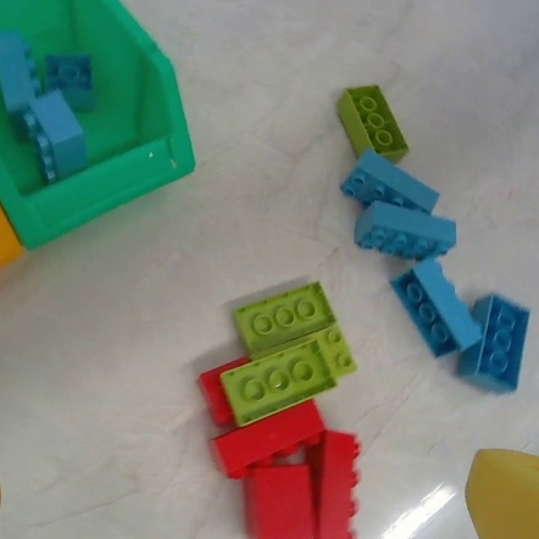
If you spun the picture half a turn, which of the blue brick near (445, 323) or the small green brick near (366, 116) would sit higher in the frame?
the blue brick
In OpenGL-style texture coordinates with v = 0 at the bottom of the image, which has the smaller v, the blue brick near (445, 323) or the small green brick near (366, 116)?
the blue brick
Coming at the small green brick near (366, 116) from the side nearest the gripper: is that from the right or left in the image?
left
